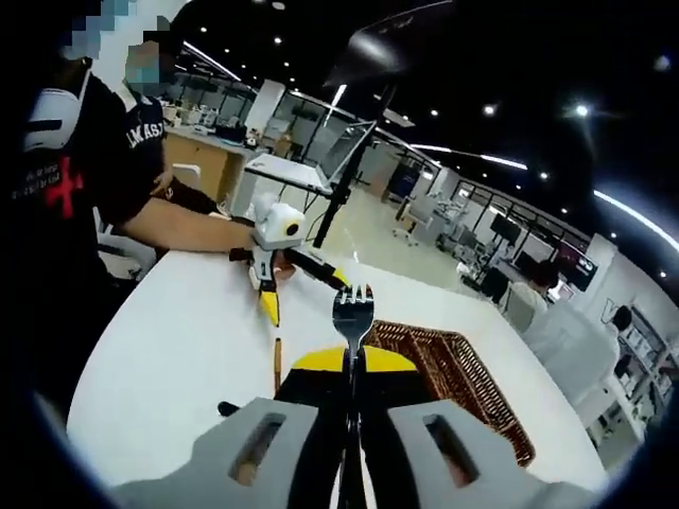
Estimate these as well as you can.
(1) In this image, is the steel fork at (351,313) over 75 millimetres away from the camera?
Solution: Yes.
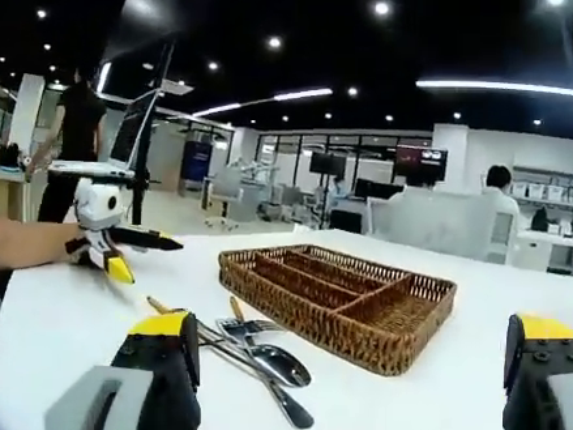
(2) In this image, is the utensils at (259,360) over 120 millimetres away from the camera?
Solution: Yes.
